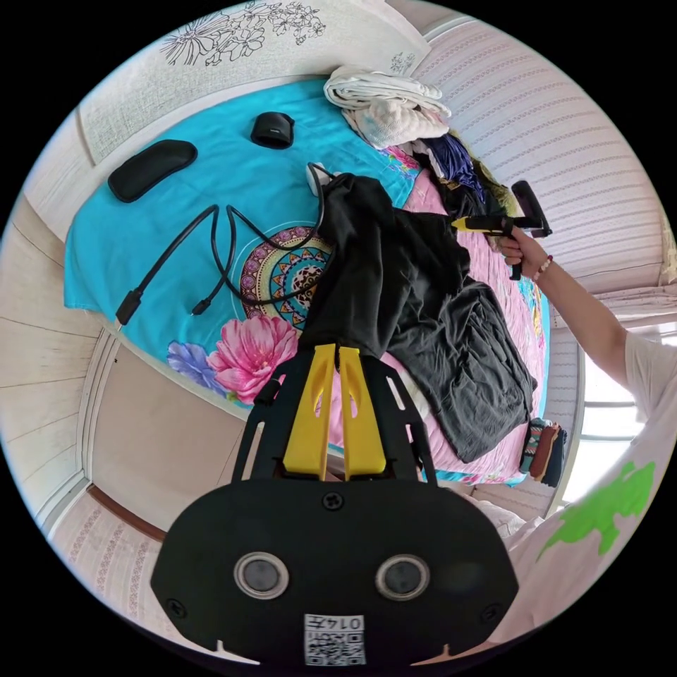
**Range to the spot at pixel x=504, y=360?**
64.3 cm or so.

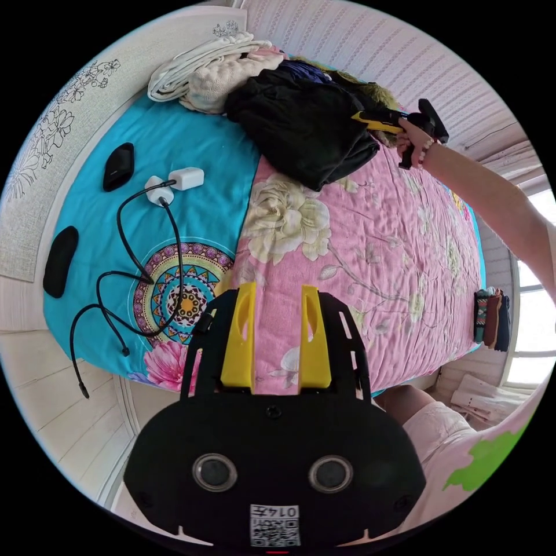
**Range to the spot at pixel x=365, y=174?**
39.8 cm or so.

